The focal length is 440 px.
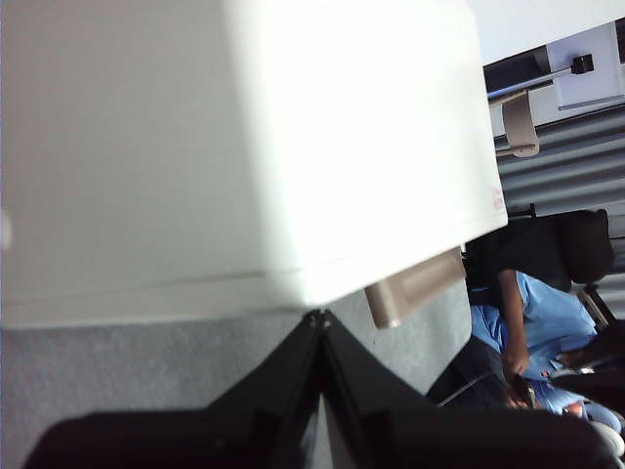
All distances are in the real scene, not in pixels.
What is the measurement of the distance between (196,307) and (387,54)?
0.460ft

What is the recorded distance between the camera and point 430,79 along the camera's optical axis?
0.25m

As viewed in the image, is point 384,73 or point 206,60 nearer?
point 206,60

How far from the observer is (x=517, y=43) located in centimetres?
143.5

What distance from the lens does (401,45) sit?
0.715 ft

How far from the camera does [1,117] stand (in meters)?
0.17

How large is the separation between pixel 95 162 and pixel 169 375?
22.5cm

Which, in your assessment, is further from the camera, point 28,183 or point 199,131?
point 28,183

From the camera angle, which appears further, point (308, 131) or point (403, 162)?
point (403, 162)

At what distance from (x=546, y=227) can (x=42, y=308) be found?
79.75 inches

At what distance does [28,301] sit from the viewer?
6.50 inches

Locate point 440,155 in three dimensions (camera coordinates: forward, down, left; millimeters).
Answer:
(251, -45, -68)

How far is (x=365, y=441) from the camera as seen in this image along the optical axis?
0.07 meters

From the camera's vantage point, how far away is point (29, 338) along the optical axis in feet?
0.84

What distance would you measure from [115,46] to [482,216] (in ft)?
0.86

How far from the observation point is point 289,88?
0.437 feet

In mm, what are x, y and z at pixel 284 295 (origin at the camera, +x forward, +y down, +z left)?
(126, 17, 10)
